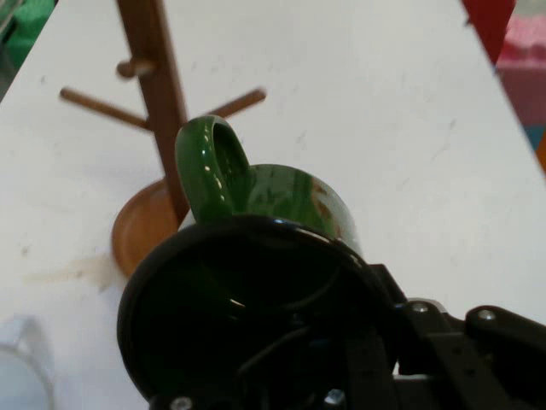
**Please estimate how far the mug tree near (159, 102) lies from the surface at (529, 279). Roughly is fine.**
32 cm

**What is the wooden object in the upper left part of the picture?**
A mug tree

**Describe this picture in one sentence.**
A black gripper is at a dark, round-rimmed cup on a white table, with a green mug and a wooden mug tree just beyond it.

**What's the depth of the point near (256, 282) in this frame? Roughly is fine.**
20 cm

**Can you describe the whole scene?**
A white tabletop with a few marks on it holds a wooden stand with pegs, a shiny green item with a looped handle, and a dark round-rimmed cup in the foreground. Black gripper parts reach in from the bottom right, and part of a pale cup-like object shows at the lower left. Bits of green, red and pink things are visible around the table's edges.

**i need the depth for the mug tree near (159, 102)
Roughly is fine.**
33 cm

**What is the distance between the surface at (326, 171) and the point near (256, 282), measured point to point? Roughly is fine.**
34 cm

